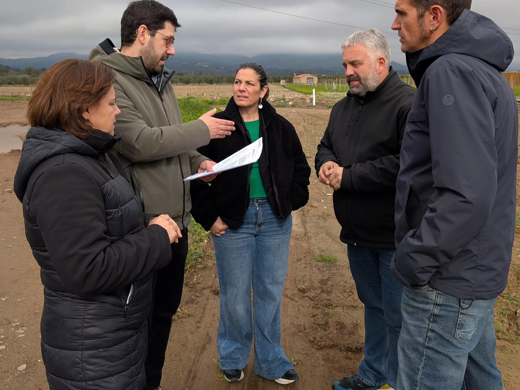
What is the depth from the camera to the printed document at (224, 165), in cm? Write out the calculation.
Edges: (184, 180), (262, 138)
True span across the line of sight ~ 34.2 cm
Span in the image = sqrt((262 - 184)**2 + (180 - 138)**2) = 89 px
Focal length ~ 470 px
Distance = focal length * true span / span in the image = 470 * 34.2 / 89 = 180.6 cm
